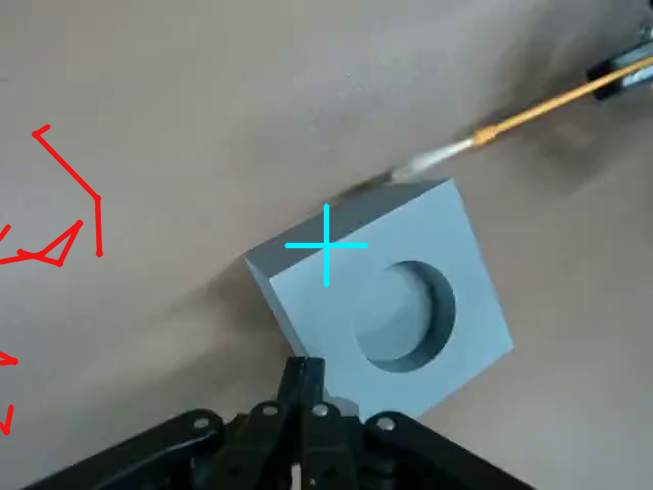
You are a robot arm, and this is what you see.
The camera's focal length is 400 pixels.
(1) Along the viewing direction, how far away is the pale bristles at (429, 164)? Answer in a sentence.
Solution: Looking through the camera, the pale bristles at (429, 164) are about 9.8 inches away.
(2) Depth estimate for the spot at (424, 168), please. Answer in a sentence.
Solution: The depth of the spot at (424, 168) is 9.7 inches.
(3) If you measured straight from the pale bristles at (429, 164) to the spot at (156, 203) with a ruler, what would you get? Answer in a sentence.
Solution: The 3D distance between the pale bristles at (429, 164) and the spot at (156, 203) comes to 6.3 inches.
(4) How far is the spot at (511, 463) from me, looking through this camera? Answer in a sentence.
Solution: The camera is separated from the spot at (511, 463) by 11.9 inches.
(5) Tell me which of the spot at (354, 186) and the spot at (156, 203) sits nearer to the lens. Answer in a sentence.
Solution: Of the spot at (354, 186) and the spot at (156, 203), the one in front from the camera's view is the spot at (156, 203).
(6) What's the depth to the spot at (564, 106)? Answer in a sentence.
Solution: The image puts the spot at (564, 106) at a depth of 10.8 inches.
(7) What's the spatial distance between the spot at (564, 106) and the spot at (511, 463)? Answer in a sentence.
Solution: The spot at (564, 106) and the spot at (511, 463) are 10.5 inches apart.
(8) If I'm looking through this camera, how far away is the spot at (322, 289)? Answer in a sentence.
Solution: The distance between the lens and the spot at (322, 289) is 6.1 inches.
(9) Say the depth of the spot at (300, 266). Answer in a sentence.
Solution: The z-distance from the camera to the spot at (300, 266) is 6.0 inches.
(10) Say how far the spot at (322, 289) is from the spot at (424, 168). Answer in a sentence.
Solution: A string stretched from the spot at (322, 289) to the spot at (424, 168) would measure 5.1 inches.
